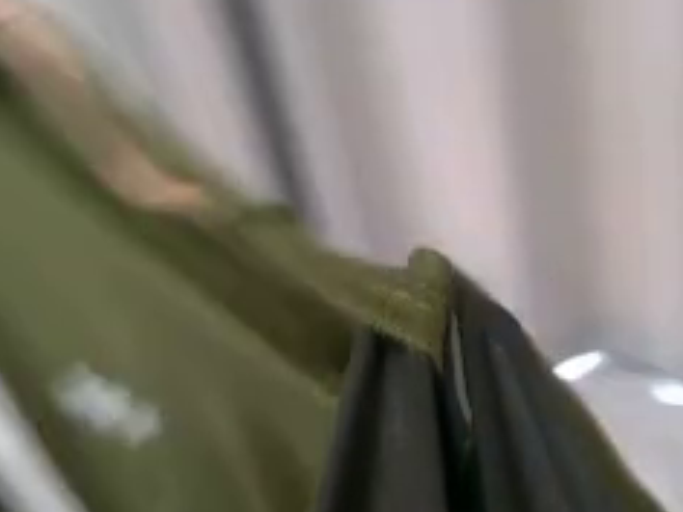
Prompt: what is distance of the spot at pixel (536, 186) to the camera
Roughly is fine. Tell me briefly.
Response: 1.5 m from the camera.

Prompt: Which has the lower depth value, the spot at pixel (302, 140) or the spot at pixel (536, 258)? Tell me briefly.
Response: It's the spot at pixel (536, 258).

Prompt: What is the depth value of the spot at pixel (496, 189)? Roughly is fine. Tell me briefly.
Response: Close to 1.6 m.

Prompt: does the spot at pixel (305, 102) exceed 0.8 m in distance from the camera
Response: yes

